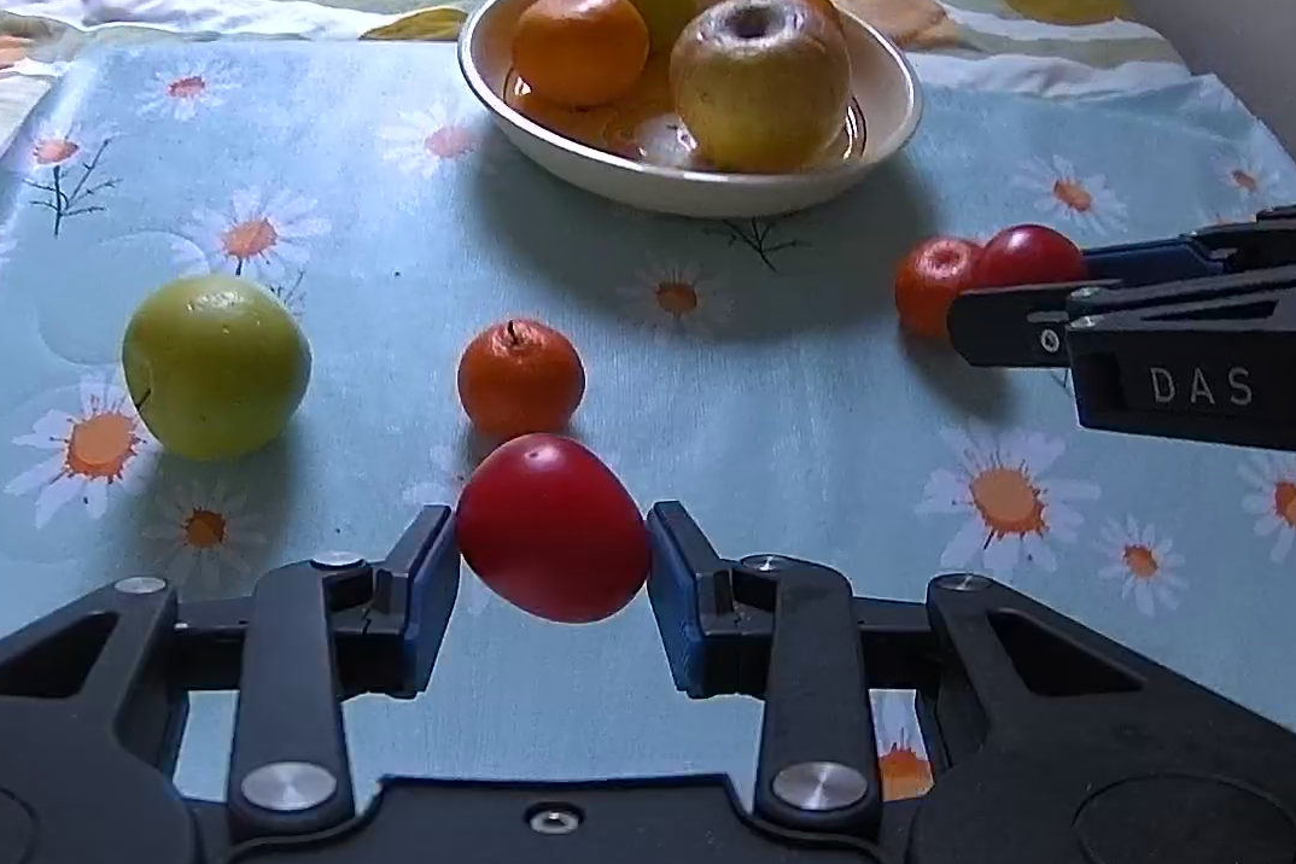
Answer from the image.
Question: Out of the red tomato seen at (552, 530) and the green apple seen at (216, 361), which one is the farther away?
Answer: The green apple

